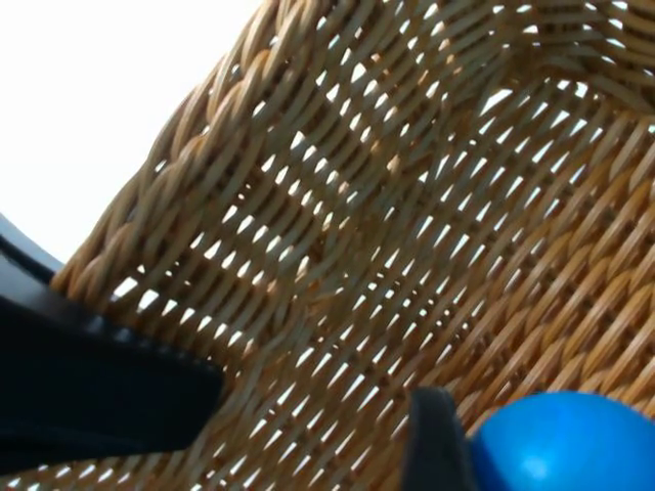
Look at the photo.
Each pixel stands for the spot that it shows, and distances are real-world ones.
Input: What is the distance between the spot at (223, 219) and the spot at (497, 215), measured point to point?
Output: 4.0 inches.
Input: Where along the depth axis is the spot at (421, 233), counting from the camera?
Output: 8.0 inches.
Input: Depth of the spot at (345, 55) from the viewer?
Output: 6.1 inches.
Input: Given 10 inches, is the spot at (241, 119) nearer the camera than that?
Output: Yes.
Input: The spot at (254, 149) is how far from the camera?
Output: 5.8 inches.
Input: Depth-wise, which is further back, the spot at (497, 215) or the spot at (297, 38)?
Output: The spot at (497, 215).
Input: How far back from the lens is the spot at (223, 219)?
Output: 5.9 inches.
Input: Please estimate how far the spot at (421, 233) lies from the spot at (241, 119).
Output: 3.3 inches.
